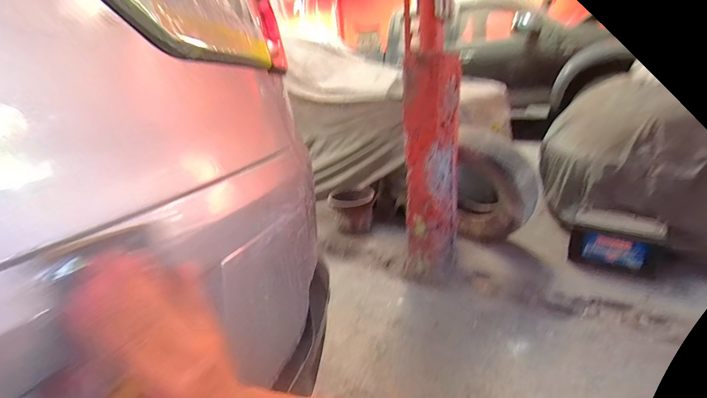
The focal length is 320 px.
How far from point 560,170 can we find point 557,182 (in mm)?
77

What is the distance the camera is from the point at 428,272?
1461 mm

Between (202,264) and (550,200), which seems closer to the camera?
(202,264)

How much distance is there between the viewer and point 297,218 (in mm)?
468

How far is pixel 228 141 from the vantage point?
0.51 metres

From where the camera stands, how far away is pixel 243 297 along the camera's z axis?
0.35 meters

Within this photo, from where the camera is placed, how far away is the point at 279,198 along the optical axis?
1.378 ft

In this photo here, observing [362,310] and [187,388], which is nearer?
[187,388]

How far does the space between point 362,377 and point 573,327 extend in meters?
0.78

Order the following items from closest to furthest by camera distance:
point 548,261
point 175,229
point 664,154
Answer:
point 175,229 < point 664,154 < point 548,261

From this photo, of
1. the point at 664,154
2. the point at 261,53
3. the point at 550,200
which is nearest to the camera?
the point at 261,53

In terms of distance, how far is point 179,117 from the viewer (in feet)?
1.52

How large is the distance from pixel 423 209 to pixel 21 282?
1257mm

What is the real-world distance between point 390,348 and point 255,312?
2.844 feet

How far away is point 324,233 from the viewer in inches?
75.90

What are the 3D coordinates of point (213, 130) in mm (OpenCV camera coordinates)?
(-216, -106, 491)

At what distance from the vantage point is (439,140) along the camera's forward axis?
121.0 cm

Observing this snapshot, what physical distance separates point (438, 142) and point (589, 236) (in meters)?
0.73

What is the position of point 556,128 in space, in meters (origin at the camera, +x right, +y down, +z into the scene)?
(1.015, -0.354, 1.599)

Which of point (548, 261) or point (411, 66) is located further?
point (548, 261)

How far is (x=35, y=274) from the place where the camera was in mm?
197

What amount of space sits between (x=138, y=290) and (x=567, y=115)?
1.85 m

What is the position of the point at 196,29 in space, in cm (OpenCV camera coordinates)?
(-15.1, -16.2, 30.7)
